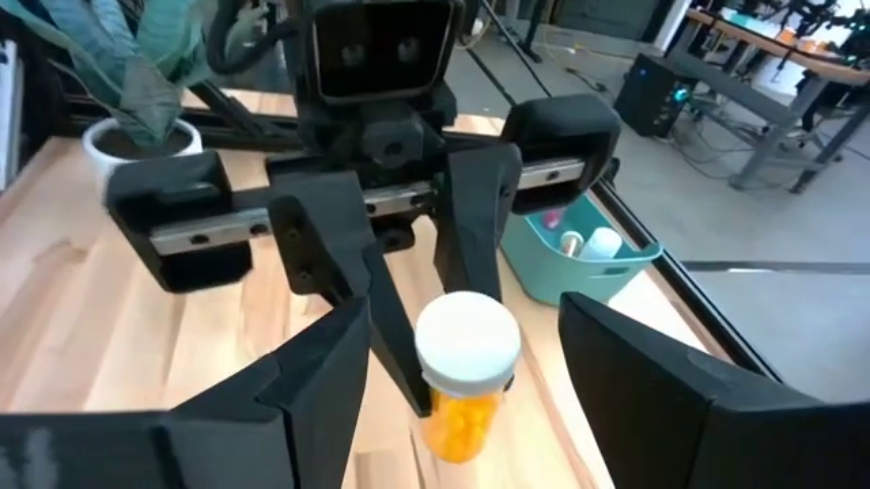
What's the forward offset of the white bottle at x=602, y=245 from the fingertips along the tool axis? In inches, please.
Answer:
13.6 inches more.
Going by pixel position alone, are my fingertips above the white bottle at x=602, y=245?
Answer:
No.
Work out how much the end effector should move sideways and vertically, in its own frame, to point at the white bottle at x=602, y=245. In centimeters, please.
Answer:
Shift 17.2 centimeters right and 11.6 centimeters down.
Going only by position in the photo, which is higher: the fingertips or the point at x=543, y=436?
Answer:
The fingertips are higher in the photo.
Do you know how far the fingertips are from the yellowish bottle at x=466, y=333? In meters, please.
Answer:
Around 0.005 meters, I'd say.
